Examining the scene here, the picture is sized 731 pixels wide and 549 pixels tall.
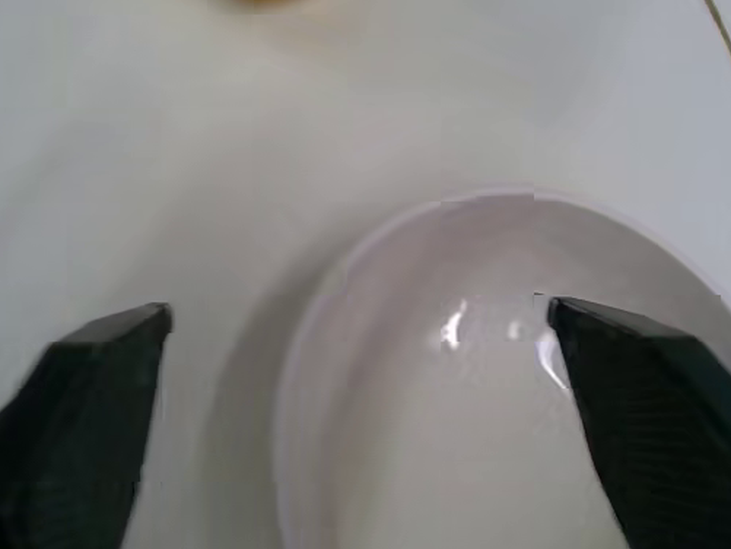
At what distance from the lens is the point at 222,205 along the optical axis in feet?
0.605

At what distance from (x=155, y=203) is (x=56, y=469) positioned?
0.132 metres

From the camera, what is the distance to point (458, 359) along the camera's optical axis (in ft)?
0.571

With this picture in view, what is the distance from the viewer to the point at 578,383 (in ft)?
0.315

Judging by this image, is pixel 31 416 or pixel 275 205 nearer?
pixel 31 416

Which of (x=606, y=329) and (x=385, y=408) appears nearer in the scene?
(x=606, y=329)

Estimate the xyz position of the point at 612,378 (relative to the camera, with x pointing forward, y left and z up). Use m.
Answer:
(0.084, -0.035, -0.015)

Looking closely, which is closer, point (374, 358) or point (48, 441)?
point (48, 441)

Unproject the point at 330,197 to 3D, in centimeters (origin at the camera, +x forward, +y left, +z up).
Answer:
(19.3, 1.2, 2.6)

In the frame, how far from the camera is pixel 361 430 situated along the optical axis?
167mm

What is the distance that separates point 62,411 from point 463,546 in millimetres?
133

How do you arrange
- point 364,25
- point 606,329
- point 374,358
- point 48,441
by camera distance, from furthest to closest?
1. point 364,25
2. point 374,358
3. point 606,329
4. point 48,441

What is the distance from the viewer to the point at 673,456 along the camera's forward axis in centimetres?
7.0

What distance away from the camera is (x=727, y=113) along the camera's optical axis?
262mm

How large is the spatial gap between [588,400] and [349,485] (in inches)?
3.52

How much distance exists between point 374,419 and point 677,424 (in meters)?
0.108

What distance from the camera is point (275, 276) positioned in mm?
181

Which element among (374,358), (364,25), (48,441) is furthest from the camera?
(364,25)

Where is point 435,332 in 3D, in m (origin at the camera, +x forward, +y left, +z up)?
(0.172, -0.021, -0.017)

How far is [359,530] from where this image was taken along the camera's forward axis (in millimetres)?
159

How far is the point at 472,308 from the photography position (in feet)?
0.571

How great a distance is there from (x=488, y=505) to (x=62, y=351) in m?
0.134

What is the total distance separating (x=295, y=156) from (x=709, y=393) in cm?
15.2
